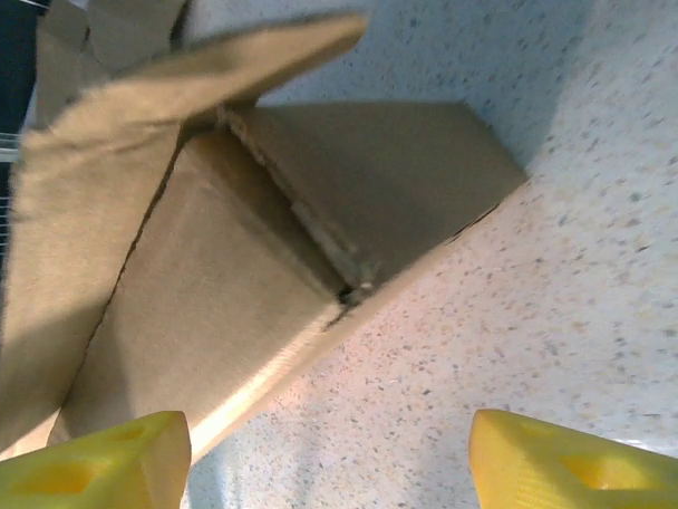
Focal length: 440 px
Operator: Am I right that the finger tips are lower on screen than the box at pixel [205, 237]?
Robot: Yes
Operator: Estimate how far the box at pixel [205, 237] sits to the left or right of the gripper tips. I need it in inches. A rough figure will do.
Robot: Left by 1 in
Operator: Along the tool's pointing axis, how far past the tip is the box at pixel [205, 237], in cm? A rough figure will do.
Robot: 2 cm
